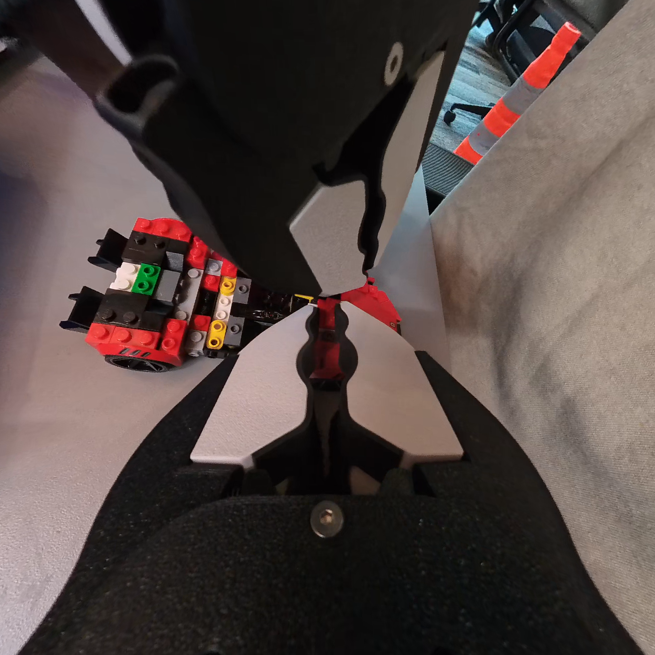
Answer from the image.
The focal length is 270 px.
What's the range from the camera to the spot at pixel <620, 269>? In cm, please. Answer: Around 15.0cm.
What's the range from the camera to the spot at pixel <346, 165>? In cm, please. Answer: Around 6.9cm.
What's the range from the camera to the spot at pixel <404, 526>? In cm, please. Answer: Around 4.8cm.
